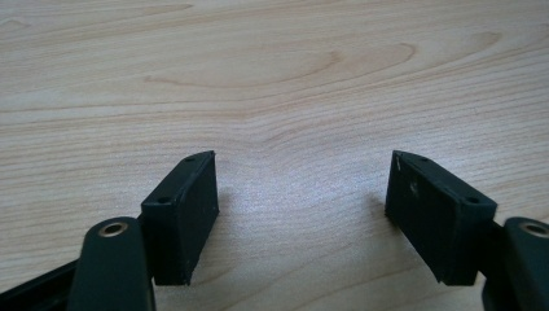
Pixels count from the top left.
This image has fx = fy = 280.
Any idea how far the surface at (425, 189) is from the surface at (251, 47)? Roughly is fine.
My estimate is 11 centimetres.
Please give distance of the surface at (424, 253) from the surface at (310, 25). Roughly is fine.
The distance is about 13 centimetres.
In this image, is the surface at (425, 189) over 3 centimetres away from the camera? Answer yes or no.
Yes
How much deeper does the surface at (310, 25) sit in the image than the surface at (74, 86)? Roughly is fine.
About 2 centimetres.
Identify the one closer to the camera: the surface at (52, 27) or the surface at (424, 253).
The surface at (424, 253) is closest.
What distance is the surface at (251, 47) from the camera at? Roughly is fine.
The depth is 15 centimetres.
